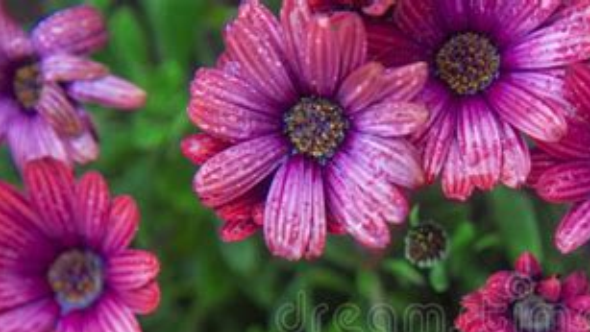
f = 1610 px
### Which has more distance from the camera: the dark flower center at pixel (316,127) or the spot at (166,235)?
The spot at (166,235).

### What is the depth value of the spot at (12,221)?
About 0.362 meters.

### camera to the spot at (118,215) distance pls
The depth is 0.355 meters.

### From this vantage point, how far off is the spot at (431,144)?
0.336 meters.

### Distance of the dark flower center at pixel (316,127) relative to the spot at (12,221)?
~0.075 meters

